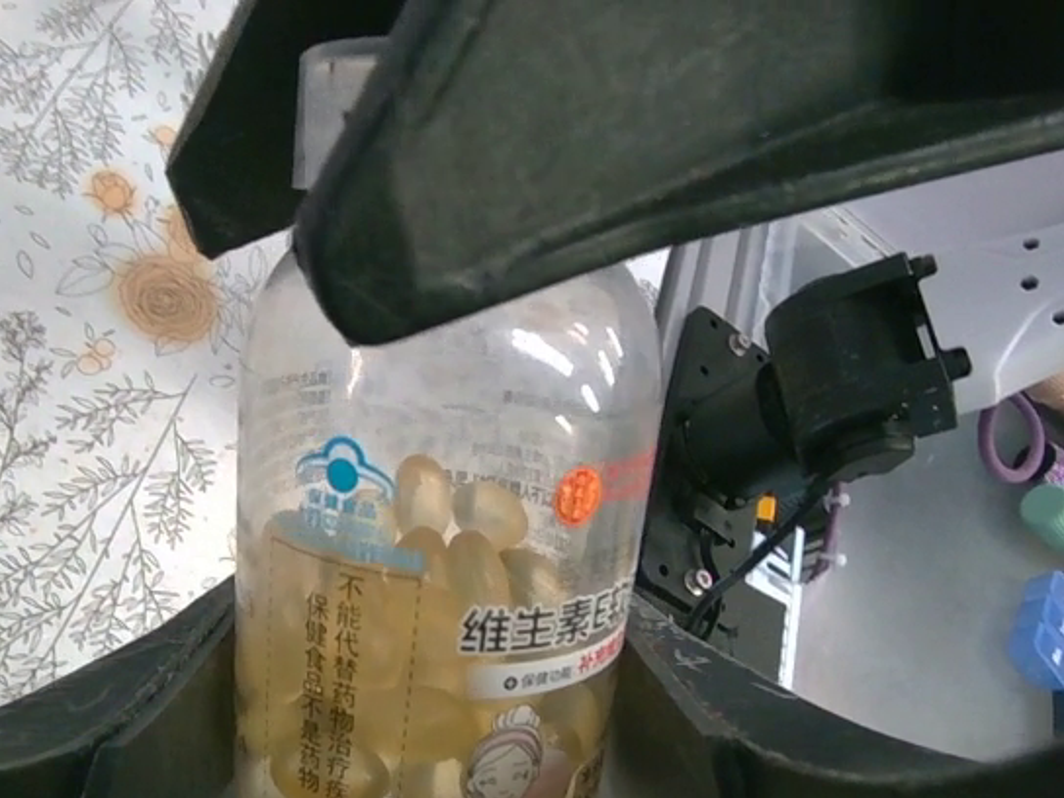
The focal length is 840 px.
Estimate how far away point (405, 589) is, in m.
0.087
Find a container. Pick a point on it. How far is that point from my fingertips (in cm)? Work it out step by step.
Where the fingertips would meet: pixel (421, 584), depth ≈ 14.9 cm
Container: pixel (450, 448), depth ≈ 8.3 cm
Forward = object depth - fingertip depth = 8.3 - 14.9 = -6.6 cm
Right of the fingertips ≈ 0.4 cm
Down from the fingertips ≈ -2.2 cm
Straight-line distance = √(forward² + right² + down²) = √((-6.6)² + 0.4² + (-2.2)²) = 7.0 cm
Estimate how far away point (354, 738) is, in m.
0.093
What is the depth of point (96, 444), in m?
0.330
